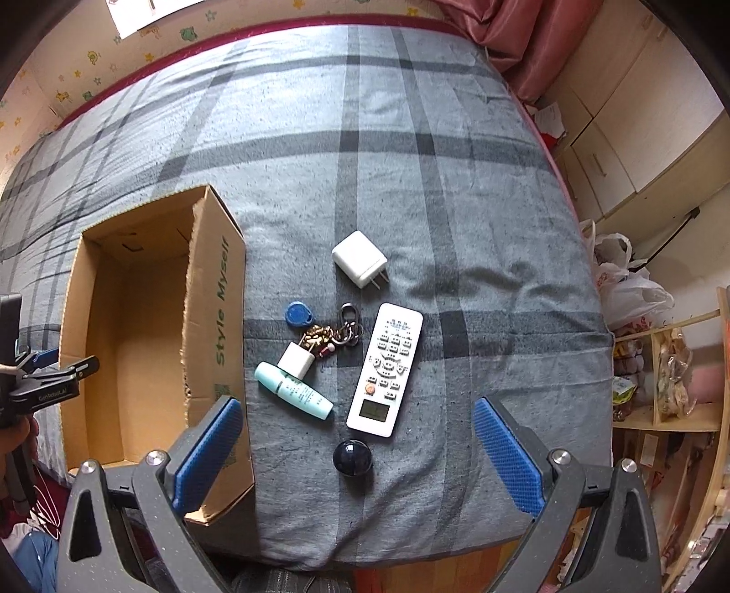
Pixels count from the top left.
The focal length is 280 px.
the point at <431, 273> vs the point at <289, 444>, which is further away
The point at <431, 273>.
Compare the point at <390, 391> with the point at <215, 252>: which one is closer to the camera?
The point at <215, 252>.
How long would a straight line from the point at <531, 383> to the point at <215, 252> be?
Approx. 36.7 cm.
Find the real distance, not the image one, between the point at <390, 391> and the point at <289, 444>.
Approx. 12.0 cm.
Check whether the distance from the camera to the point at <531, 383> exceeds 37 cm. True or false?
False.
